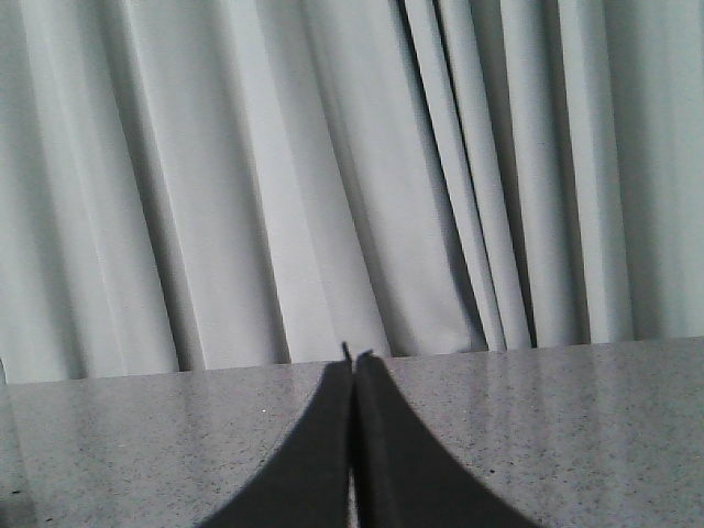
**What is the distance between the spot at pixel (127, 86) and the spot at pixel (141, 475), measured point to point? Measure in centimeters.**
50.4 centimeters

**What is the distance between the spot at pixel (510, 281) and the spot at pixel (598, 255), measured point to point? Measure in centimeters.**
9.8 centimeters

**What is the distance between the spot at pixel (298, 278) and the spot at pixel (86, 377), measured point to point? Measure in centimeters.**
37.2 centimeters

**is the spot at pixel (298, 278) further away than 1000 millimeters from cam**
nope

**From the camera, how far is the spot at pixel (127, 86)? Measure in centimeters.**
72.1 centimeters

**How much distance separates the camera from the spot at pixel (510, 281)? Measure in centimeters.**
63.4 centimeters

